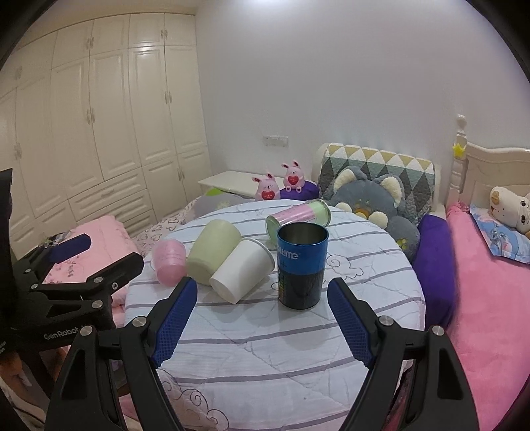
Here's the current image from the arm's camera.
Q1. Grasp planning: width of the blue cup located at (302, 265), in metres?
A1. about 0.060 m

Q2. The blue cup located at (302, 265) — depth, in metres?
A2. about 0.234 m

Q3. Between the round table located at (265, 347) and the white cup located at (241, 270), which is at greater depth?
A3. the white cup

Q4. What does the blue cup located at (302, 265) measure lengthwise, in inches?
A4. about 4.8 in

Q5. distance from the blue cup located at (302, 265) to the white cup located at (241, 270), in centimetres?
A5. about 9.2 cm

